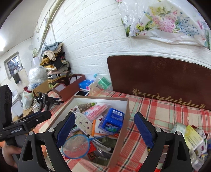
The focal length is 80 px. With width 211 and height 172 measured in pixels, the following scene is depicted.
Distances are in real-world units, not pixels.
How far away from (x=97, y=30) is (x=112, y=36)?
0.114 meters

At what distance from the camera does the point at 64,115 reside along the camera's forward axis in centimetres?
36.1

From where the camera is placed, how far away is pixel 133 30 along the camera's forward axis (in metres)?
0.255

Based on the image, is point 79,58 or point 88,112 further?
point 79,58

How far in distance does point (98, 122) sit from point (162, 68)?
0.370 metres

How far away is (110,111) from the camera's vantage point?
242mm

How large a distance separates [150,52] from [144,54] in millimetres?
33

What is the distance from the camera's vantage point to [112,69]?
1.630 feet

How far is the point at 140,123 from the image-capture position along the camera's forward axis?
0.089 metres

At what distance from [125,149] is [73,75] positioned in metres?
0.706

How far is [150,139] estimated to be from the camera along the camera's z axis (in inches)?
2.38

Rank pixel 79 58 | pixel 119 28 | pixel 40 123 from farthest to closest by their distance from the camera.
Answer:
1. pixel 79 58
2. pixel 40 123
3. pixel 119 28

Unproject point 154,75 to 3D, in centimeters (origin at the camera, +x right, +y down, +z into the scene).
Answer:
(25.0, -7.6, 35.2)

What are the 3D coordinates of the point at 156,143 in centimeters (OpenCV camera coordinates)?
(4.5, 4.7, 5.0)

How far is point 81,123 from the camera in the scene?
0.263m

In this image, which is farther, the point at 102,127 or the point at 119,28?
the point at 119,28

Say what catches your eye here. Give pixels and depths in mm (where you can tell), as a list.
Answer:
- tape roll (177,127)
- open cardboard box (125,119)
- blue plastic box (113,120): 215 mm

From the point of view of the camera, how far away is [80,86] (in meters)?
0.690
